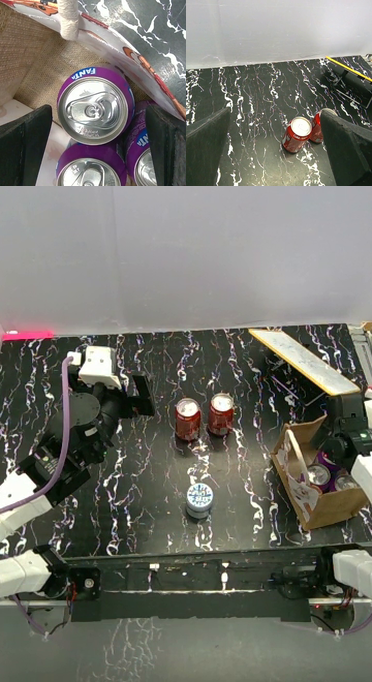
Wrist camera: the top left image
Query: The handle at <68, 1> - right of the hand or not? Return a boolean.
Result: false
